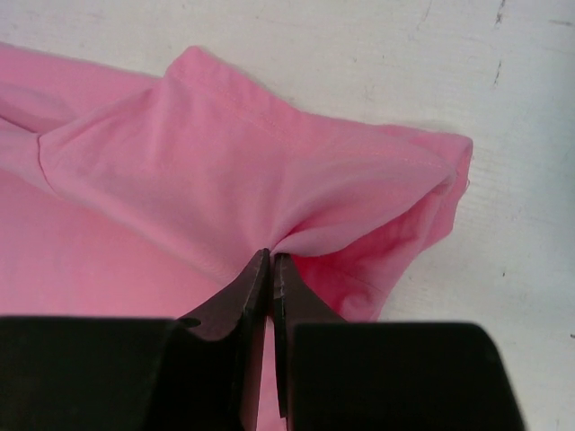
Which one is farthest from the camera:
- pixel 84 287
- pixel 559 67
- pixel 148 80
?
pixel 84 287

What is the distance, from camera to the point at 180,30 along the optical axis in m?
0.226

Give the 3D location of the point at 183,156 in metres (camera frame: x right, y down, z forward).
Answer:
(-0.063, -0.039, 0.214)

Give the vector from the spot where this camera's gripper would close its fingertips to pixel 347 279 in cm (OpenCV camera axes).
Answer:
(4.0, 1.7, 5.0)

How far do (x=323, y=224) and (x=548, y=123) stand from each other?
0.454ft

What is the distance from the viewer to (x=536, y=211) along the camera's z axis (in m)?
0.196

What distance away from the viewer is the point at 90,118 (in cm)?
22.1

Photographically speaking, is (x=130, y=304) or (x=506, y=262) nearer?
(x=506, y=262)

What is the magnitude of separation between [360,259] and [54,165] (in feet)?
0.654

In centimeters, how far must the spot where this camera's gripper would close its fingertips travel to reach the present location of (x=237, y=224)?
6.4

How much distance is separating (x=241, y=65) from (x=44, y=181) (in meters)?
0.149

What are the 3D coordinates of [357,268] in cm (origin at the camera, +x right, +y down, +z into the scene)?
(3.9, 2.7, 19.8)

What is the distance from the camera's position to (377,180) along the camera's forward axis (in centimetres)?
17.7

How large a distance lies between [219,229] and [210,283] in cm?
4.2

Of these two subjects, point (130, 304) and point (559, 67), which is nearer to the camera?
point (559, 67)

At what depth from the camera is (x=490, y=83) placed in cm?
19.6

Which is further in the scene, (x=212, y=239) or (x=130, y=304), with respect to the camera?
(x=130, y=304)

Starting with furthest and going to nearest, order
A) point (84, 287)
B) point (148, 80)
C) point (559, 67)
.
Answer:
1. point (84, 287)
2. point (148, 80)
3. point (559, 67)

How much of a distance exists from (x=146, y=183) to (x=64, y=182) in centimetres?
5.7

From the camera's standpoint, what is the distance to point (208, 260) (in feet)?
0.687

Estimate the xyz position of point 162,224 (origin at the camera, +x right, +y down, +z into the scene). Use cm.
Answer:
(-7.6, 0.2, 21.3)

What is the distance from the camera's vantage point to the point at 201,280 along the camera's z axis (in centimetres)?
23.0

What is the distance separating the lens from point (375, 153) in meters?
0.188

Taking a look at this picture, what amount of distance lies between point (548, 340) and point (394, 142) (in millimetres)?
146

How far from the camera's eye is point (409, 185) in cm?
17.7

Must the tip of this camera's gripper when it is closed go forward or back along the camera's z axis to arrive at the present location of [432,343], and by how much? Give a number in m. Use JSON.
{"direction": "back", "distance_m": 0.116}

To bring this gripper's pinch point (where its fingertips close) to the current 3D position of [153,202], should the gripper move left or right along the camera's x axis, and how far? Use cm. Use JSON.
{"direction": "left", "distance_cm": 7.6}
